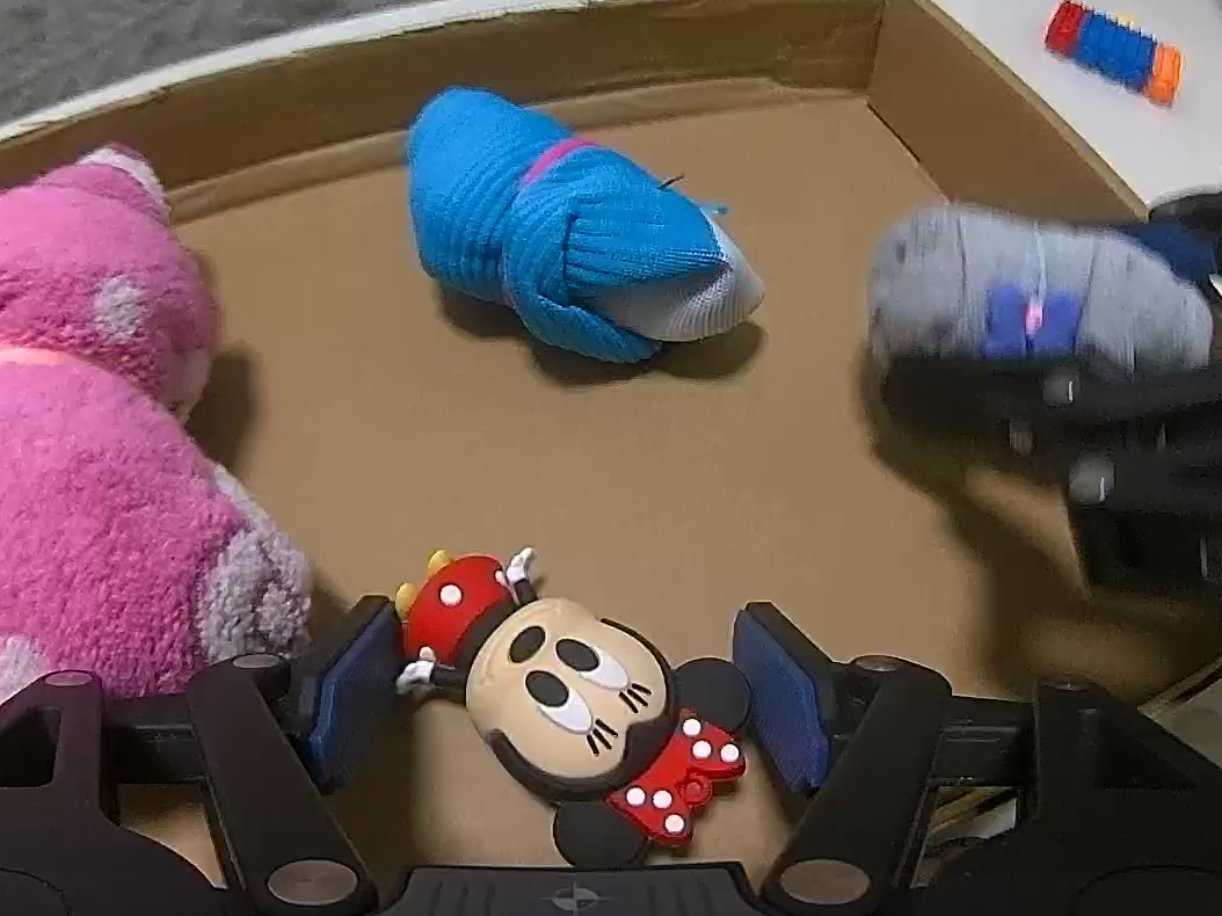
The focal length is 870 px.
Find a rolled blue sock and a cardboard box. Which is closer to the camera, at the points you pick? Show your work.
Rolled blue sock: at (554, 244), depth ≈ 17.4 cm
Cardboard box: at (972, 93), depth ≈ 22.6 cm
Compare the depths: 17.4 < 22.6
Closer: rolled blue sock
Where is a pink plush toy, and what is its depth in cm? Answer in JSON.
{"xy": [56, 429], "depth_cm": 12.3}
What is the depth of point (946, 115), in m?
0.239
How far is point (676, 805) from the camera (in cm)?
12.6
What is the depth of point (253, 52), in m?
0.313
